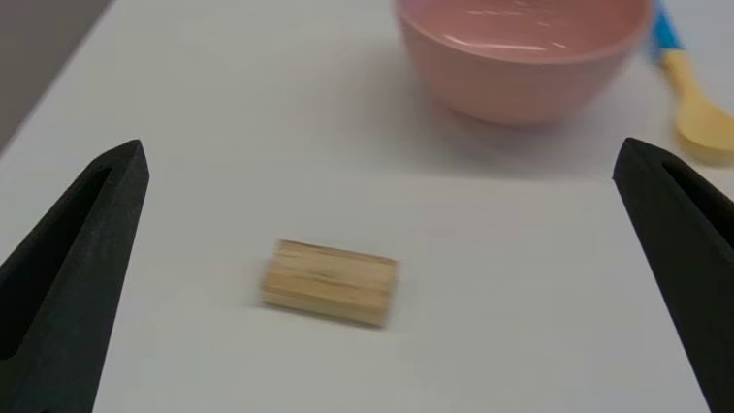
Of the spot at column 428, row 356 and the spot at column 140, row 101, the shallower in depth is the spot at column 428, row 356.
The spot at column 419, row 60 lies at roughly 36.2 cm from the camera.
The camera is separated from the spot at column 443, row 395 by 27.2 cm.
